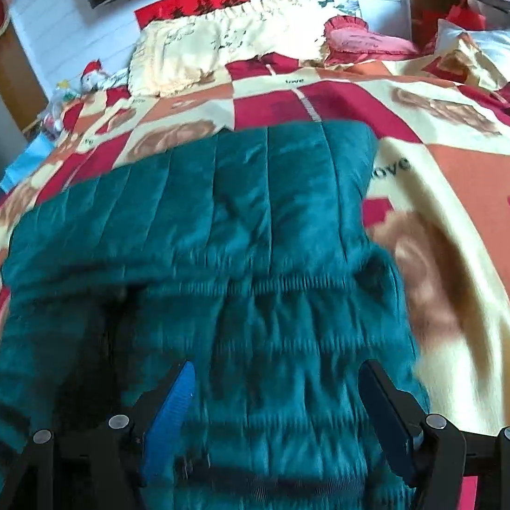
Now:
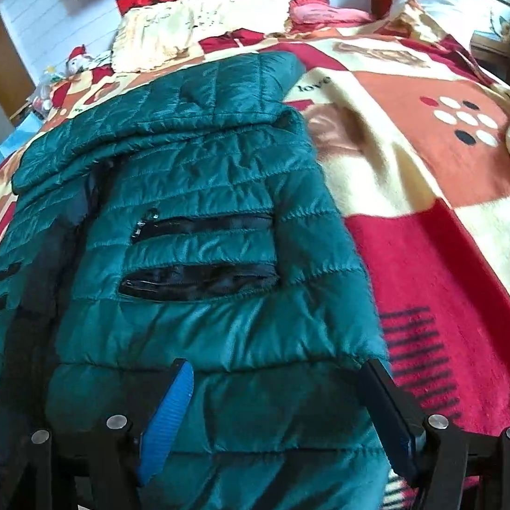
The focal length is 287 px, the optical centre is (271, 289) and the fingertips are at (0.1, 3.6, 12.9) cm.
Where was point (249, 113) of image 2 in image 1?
[326, 262]
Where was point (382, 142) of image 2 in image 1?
[488, 314]
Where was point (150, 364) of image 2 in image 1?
out of view
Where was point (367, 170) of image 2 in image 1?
[468, 367]
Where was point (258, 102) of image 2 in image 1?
[339, 242]
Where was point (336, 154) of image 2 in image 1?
[436, 338]
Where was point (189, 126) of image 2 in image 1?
[233, 272]
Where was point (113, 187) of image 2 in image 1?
[131, 353]
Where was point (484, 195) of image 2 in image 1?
out of view
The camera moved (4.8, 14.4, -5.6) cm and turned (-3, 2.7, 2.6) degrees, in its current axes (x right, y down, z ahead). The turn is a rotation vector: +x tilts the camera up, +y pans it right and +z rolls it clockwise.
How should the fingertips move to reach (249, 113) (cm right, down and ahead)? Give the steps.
Match in image 1: (326, 262)
Lens distortion: too large to triangulate
Depth by eye ≈ 24.4 cm
Right of the camera ≈ -2.2 cm
Down from the camera ≈ -17.4 cm
From the fingertips = (right, down, depth) − fingertips = (-2.2, -17.4, 24.4) − (0.1, 3.6, 12.9) = (-2.3, -21.0, 11.5) cm
If I closed now, would that point be between the fingertips? no
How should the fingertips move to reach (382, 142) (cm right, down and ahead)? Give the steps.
Match in image 1: (488, 314)
Lens distortion: too large to triangulate
Depth by eye ≈ 23.1 cm
Right of the camera ≈ 10.4 cm
Down from the camera ≈ -13.9 cm
From the fingertips = (right, down, depth) − fingertips = (10.4, -13.9, 23.1) − (0.1, 3.6, 12.9) = (10.3, -17.5, 10.2) cm
If I closed now, would that point be between the fingertips? no
